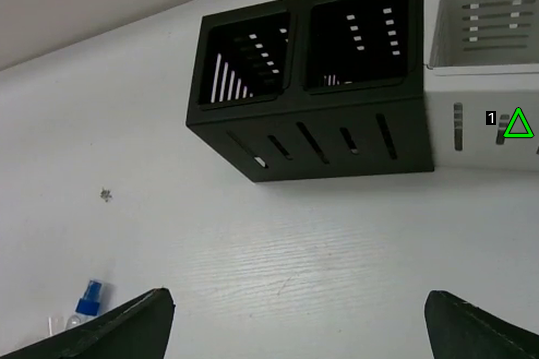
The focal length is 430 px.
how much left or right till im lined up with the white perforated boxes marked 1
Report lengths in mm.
Right 155 mm.
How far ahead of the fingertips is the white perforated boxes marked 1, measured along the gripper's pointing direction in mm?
Roughly 178 mm.
